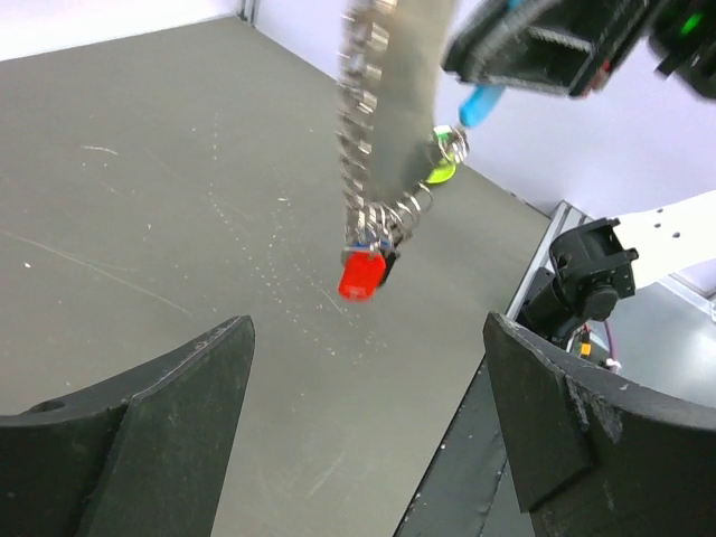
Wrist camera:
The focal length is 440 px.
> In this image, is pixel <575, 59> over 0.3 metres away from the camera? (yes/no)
no
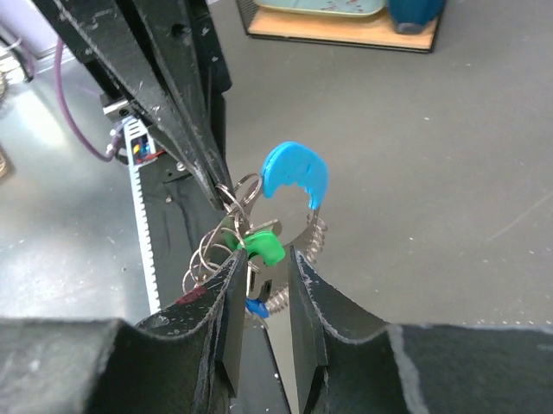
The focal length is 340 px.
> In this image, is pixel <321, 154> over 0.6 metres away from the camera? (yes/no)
no
